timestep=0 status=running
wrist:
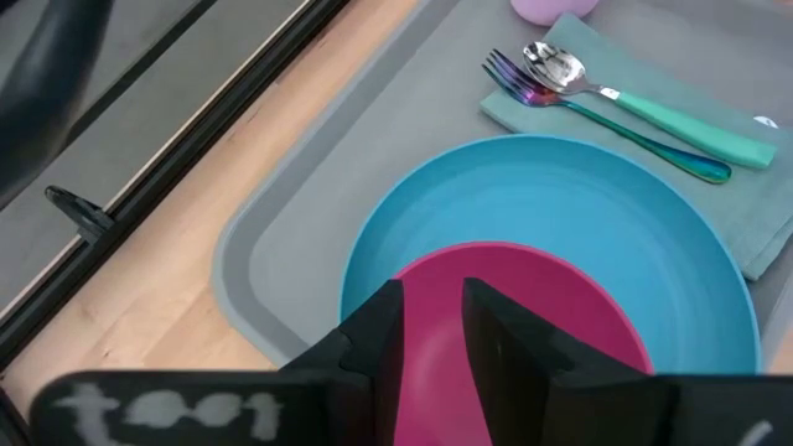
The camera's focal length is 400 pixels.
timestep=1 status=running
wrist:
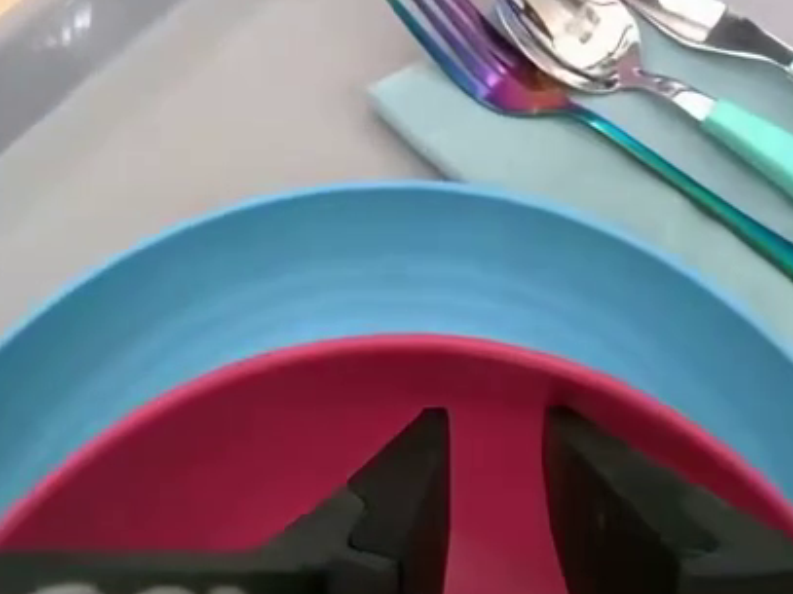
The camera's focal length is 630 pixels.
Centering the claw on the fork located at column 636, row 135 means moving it 52mm right and 44mm up.
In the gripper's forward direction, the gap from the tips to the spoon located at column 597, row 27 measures 140mm.
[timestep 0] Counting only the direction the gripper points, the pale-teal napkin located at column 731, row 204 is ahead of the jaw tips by 176mm.
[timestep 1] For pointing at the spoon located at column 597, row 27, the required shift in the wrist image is up.
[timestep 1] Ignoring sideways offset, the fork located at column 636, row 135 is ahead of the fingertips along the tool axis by 120mm.
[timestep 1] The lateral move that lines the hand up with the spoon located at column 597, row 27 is 41mm right.
